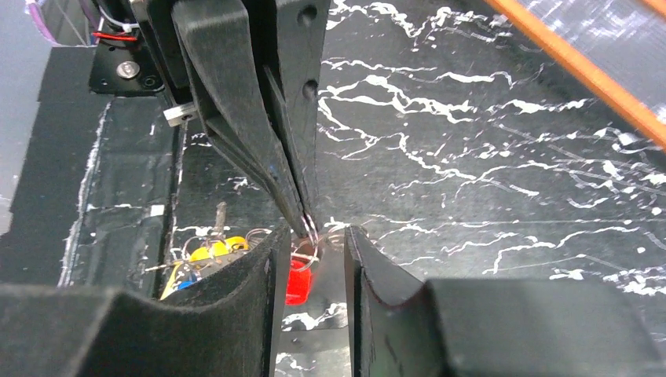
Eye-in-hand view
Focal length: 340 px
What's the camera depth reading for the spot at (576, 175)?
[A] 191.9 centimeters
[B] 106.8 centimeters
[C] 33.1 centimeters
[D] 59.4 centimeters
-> [C]
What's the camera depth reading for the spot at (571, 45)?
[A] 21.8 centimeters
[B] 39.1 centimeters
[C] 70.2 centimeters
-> [B]
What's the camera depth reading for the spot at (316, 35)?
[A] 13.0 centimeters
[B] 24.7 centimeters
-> [A]
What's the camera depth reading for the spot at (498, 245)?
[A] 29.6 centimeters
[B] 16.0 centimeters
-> [A]
